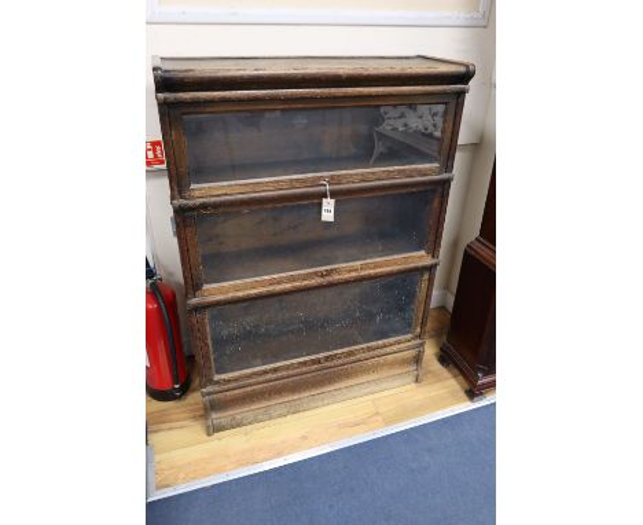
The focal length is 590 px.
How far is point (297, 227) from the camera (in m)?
1.82
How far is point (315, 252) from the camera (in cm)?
188.2
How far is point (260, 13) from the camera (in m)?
1.74
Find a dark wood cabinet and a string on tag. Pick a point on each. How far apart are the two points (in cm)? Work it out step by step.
Dark wood cabinet: pixel (278, 238), depth ≈ 182.8 cm
String on tag: pixel (327, 205), depth ≈ 170.5 cm
Gap in the image plane ≈ 17.8 cm
Depth gap = 182.8 − 170.5 = 12.3 cm
Distance = √(gap in the image plane² + depth gap²) = √(17.8² + 12.3²) = 21.6 cm
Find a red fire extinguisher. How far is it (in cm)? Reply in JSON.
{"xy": [162, 341], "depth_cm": 197.5}
